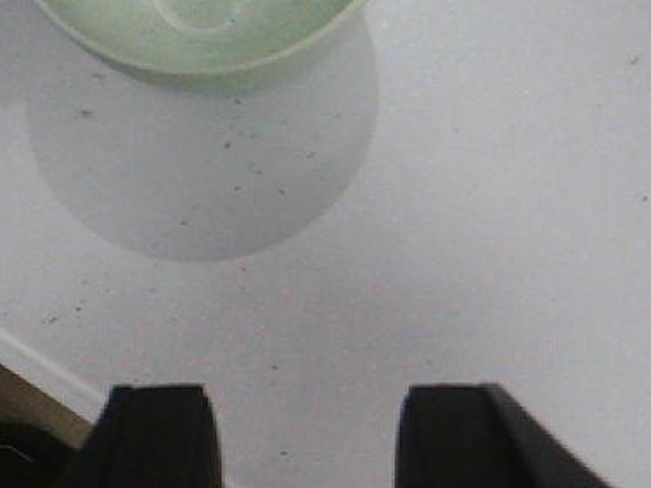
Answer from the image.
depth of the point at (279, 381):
0.30 m.
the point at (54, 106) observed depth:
0.32 m.
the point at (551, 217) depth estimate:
0.32 m.
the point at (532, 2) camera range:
0.34 m.
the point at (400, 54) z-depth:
0.33 m.
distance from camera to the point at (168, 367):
0.30 m.
